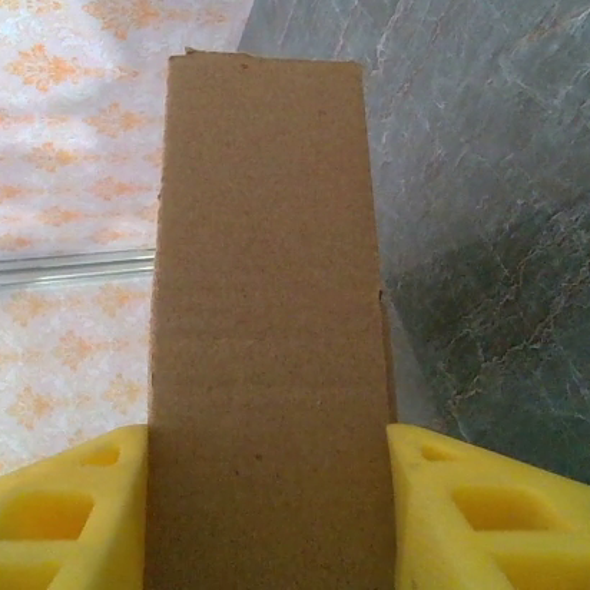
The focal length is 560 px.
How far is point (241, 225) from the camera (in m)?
0.100
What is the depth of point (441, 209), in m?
0.238
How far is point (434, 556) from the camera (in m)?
0.064
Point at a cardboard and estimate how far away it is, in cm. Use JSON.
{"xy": [269, 486], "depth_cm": 8.5}
